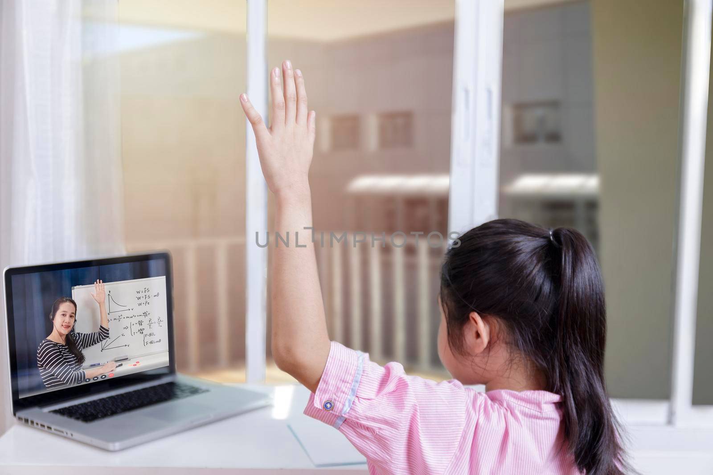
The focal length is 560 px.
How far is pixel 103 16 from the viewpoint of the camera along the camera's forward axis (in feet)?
4.16

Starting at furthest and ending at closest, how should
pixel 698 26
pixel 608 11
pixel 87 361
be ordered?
pixel 608 11
pixel 698 26
pixel 87 361

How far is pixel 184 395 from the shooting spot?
3.77 ft

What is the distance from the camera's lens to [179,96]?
134 inches

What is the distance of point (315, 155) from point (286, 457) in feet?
8.88

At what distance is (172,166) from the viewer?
3.41 meters

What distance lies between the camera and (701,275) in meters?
1.51

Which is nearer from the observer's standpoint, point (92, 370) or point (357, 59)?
point (92, 370)

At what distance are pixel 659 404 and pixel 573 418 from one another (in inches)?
31.8

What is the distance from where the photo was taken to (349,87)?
343cm

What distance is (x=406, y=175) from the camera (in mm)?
3520

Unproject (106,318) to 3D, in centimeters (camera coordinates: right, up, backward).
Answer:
(-48, -15, -108)

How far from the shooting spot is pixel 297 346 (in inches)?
25.9

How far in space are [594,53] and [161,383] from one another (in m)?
1.82

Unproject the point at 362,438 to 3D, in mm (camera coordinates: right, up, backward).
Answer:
(7, -246, -690)

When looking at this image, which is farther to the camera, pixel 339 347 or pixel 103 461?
pixel 103 461

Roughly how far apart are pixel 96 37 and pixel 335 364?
1005mm

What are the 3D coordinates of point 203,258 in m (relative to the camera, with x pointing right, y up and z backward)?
(-0.93, -0.13, -3.44)

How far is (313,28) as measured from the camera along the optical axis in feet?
10.3

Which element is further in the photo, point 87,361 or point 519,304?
point 87,361

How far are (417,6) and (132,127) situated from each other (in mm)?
1930

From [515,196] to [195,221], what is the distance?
6.79 ft

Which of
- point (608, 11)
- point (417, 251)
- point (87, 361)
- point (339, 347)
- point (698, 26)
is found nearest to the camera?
point (339, 347)
